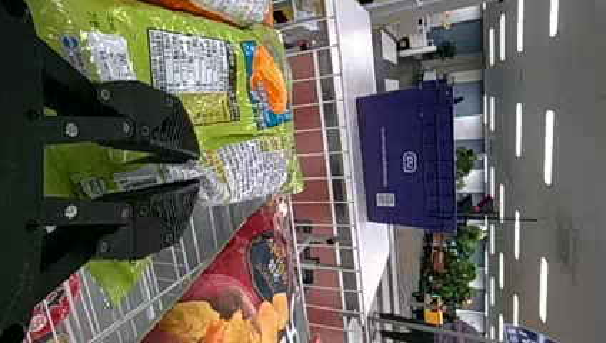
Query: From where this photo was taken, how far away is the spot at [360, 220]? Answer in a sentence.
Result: The camera is 117.4 centimeters from the spot at [360, 220].
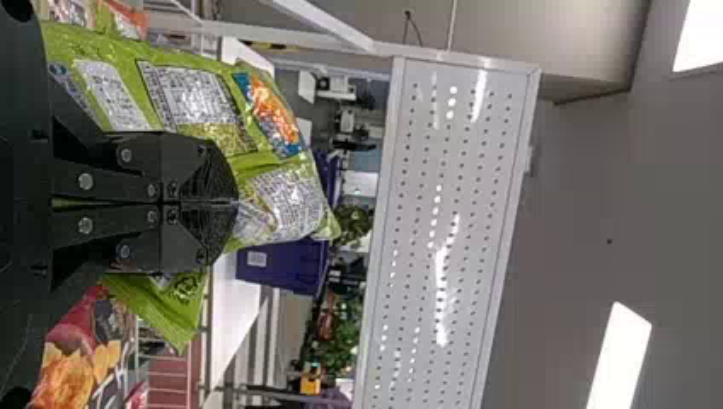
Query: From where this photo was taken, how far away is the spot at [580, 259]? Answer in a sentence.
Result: The camera is 228.0 centimeters from the spot at [580, 259].
